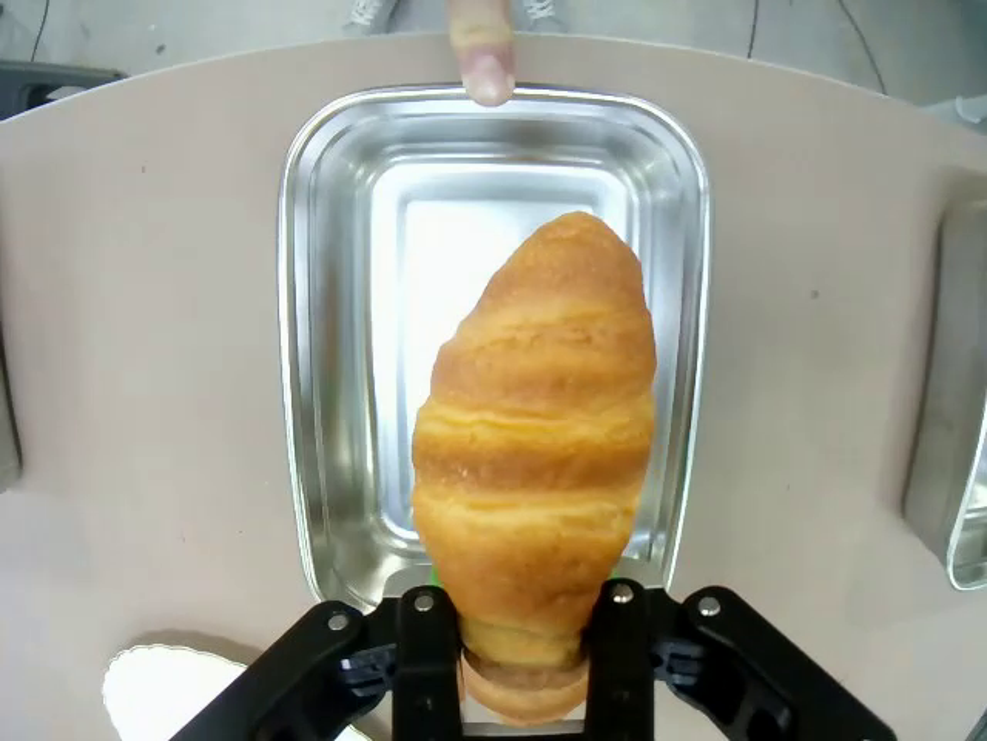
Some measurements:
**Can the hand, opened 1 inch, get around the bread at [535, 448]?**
no

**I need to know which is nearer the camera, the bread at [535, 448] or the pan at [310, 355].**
The bread is closer.

